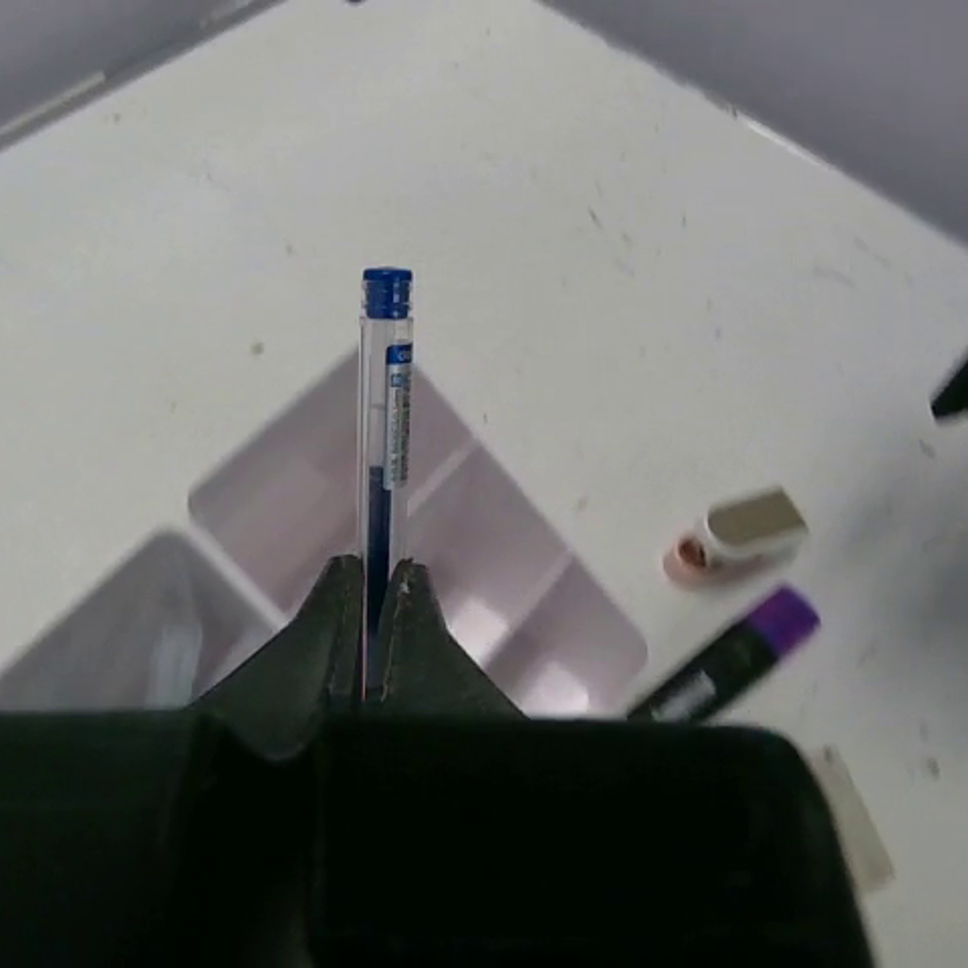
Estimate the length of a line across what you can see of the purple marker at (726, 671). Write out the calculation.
True span ≈ 2.4 cm
Edge pixels: (707, 647), (743, 691)
Apparent span = √((743 - 707)² + (691 - 647)²) = 57 px
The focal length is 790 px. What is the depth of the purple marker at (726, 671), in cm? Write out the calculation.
Distance = focal length × true span / apparent span = 790 × 2.4 / 57 = 33.3 cm
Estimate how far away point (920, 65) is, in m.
0.523
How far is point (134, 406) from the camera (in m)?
0.401
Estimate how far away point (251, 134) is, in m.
0.504
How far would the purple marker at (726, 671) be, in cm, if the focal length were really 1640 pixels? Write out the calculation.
Distance = focal length × true span / apparent span = 1640 × 2.4 / 57 = 69.1 cm
